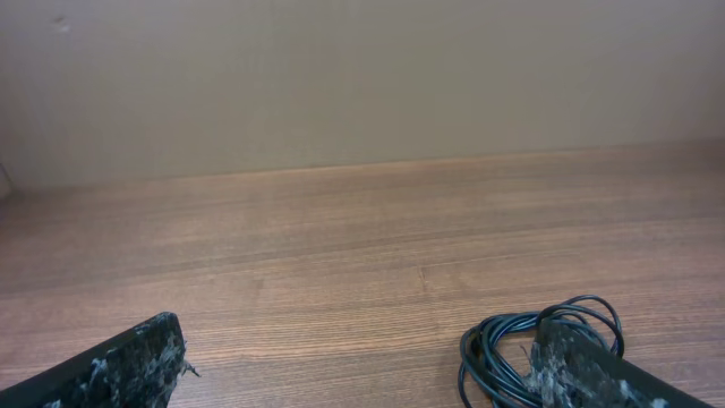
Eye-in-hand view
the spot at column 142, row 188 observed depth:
583 mm
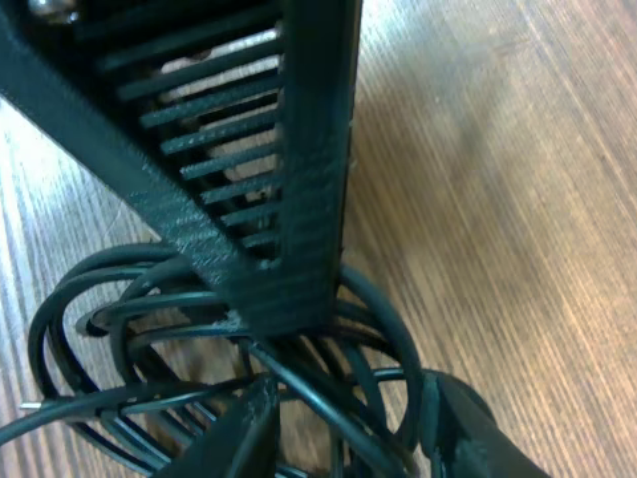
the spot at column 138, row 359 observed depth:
146 mm
